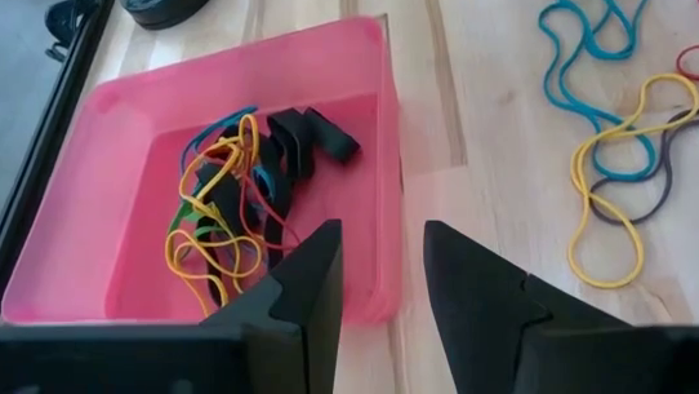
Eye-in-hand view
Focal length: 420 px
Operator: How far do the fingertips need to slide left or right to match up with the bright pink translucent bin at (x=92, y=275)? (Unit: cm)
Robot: left by 20.3 cm
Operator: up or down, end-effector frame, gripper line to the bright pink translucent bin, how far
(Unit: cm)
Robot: down by 13.0 cm
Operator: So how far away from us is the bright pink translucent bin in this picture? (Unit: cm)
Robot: around 31.2 cm
